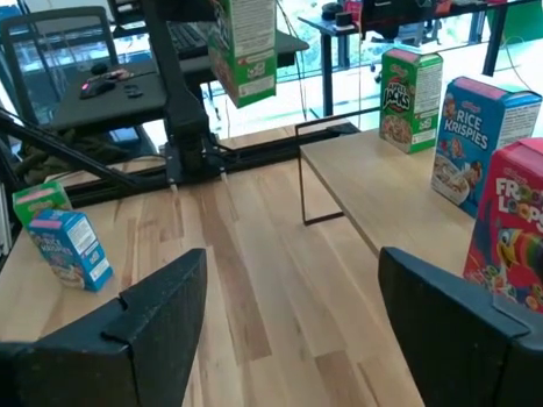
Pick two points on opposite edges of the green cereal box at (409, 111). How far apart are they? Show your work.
Physical size: about 12.6 cm
Opposite edges: (408, 152), (412, 53)
Size in pixels = sqrt((412 - 408)^2 + (152 - 53)^2) = 99 px
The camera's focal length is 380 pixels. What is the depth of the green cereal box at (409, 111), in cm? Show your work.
Distance from the camera = focal length * physical size / size in pixels = 380 * 12.6 / 99 = 48.4 cm
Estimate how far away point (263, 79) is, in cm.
34.0
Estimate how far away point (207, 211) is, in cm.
71.7
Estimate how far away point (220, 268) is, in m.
0.586
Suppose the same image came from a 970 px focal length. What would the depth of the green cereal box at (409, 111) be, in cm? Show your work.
Distance from the camera = focal length * physical size / size in pixels = 970 * 12.6 / 99 = 123.5 cm
